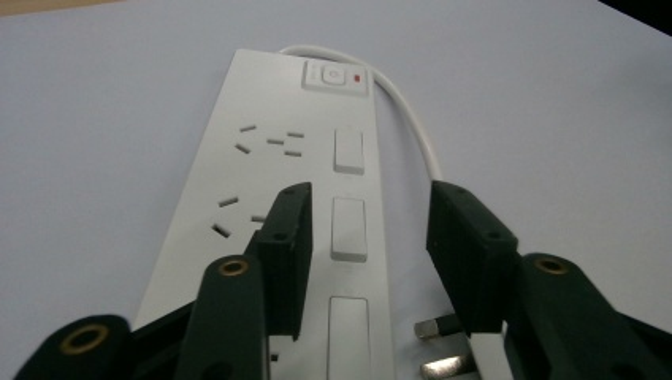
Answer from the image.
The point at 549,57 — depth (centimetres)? The camera is 31.4 cm from the point at 549,57.
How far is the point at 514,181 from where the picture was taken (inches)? The depth is 8.1 in.
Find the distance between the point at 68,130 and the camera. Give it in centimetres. Around 18.1 cm.
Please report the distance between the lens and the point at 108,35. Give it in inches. Around 9.4 in.
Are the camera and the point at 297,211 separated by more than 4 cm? Yes.
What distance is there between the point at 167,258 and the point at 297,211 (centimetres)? 6.5 cm
